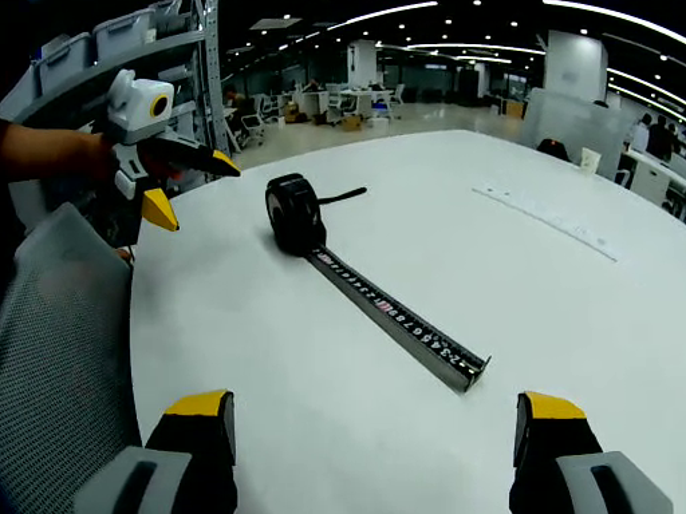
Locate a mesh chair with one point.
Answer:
(52, 359)

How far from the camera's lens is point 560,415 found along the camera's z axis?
0.058m

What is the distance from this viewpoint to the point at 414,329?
0.220 m

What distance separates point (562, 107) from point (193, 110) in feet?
5.082

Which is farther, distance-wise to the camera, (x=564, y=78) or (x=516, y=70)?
(x=516, y=70)

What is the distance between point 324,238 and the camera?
0.337m

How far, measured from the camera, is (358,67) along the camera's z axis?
4.979 meters

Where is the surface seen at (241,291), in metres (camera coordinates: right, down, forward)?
(-0.111, 0.037, 0.294)

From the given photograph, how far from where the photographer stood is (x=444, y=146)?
0.721 m

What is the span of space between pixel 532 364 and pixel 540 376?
1.3 centimetres

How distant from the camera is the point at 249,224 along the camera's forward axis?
42.0 cm

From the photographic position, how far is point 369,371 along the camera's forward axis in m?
0.204

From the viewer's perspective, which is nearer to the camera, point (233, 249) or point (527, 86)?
point (233, 249)

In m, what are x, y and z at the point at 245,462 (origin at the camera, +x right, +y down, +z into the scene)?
(-0.070, 0.138, 0.147)

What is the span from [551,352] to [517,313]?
0.053m

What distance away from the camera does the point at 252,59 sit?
483.5 cm

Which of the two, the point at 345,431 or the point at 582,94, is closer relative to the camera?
the point at 345,431

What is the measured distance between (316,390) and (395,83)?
6262mm
